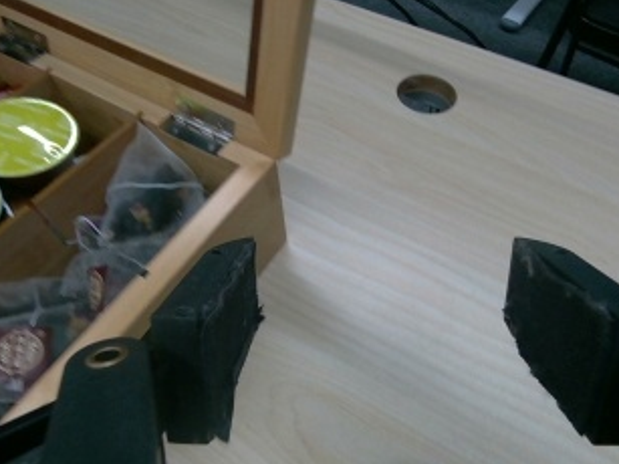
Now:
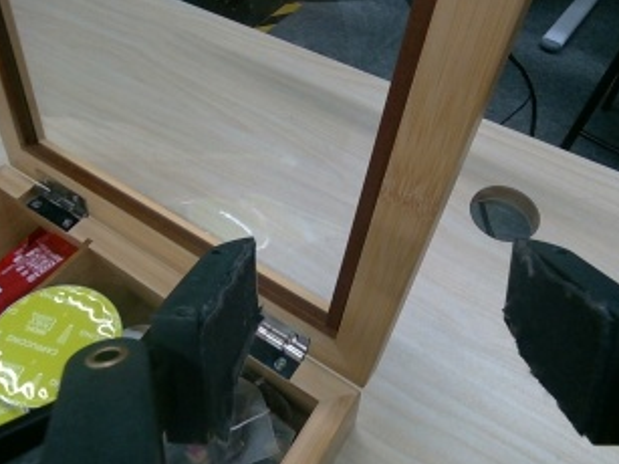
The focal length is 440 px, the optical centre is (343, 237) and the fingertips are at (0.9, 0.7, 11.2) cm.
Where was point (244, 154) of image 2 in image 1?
out of view
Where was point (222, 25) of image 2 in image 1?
out of view
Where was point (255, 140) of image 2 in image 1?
out of view
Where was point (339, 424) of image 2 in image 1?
[258, 181]
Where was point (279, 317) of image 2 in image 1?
[210, 108]
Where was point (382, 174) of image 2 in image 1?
out of view
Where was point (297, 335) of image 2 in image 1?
[224, 124]
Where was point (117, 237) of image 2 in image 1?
[78, 69]
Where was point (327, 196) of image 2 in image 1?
out of view
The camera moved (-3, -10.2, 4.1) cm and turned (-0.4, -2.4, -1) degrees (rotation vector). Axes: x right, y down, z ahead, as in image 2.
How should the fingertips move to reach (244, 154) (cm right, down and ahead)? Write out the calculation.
Match in image 1: out of view, so can't triangulate
Depth: about 16.2 cm
Right of the camera = (x - centre x) * depth / focal length = (244 - 343) * 16.2 / 440 = -3.6 cm
Down from the camera = (y - centre y) * depth / focal length = (154 - 237) * 16.2 / 440 = -3.1 cm
Offset = (right, down, depth) - fingertips = (-3.6, -3.1, 16.2) - (0.9, 0.7, 11.2) = (-4.5, -3.8, 5.0) cm
Between the fingers? no
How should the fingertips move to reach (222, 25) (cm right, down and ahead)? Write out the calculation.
Match in image 1: out of view, so can't triangulate
Depth: about 14.2 cm
Right of the camera = (x - centre x) * depth / focal length = (222 - 343) * 14.2 / 440 = -3.9 cm
Down from the camera = (y - centre y) * depth / focal length = (25 - 237) * 14.2 / 440 = -6.8 cm
Offset = (right, down, depth) - fingertips = (-3.9, -6.8, 14.2) - (0.9, 0.7, 11.2) = (-4.8, -7.5, 3.0) cm
Between the fingers? no
